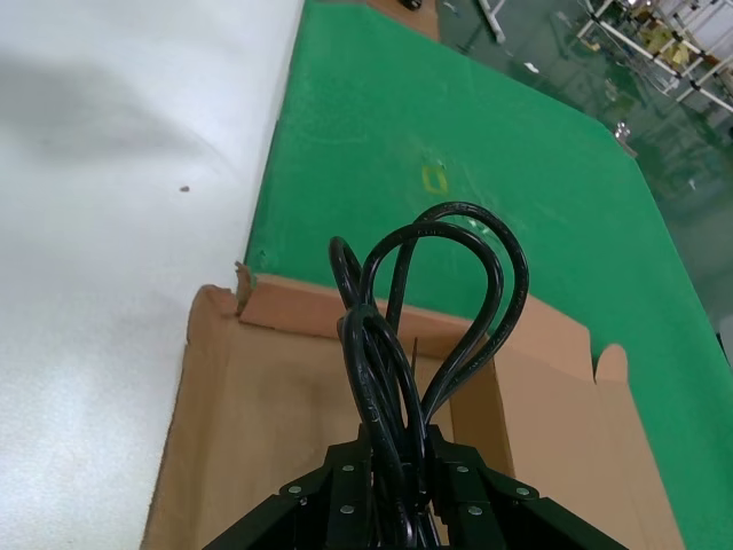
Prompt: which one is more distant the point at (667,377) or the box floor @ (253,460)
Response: That's the point at (667,377).

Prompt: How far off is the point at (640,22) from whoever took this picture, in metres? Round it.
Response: That's 3.86 metres.

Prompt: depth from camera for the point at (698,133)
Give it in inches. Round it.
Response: Around 148 inches.

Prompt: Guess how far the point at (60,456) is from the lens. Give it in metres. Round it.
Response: The point at (60,456) sits about 0.24 metres away.

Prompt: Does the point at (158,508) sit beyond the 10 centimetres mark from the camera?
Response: Yes.

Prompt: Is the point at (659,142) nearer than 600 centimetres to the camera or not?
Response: Yes.

